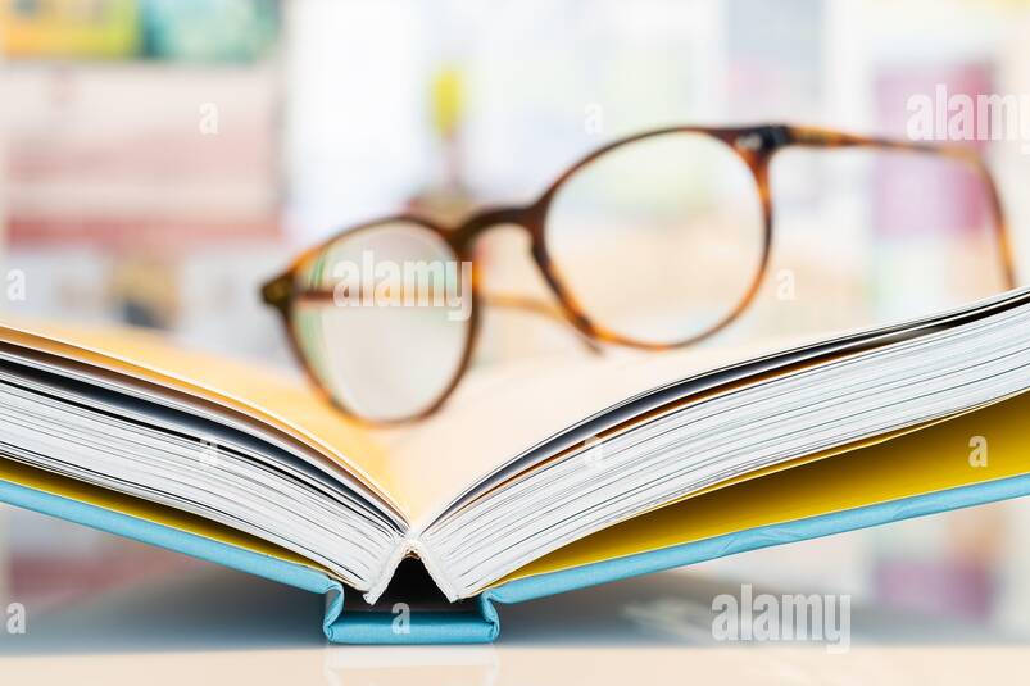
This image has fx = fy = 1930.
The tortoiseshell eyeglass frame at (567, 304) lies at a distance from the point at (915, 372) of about 4.1 in.
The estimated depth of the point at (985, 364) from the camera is 12.0 in.
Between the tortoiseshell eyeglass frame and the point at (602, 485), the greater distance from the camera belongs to the tortoiseshell eyeglass frame.
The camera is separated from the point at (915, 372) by 12.0 in.
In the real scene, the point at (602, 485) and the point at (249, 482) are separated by 2.2 in, point to point.
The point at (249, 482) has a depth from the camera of 12.2 in.
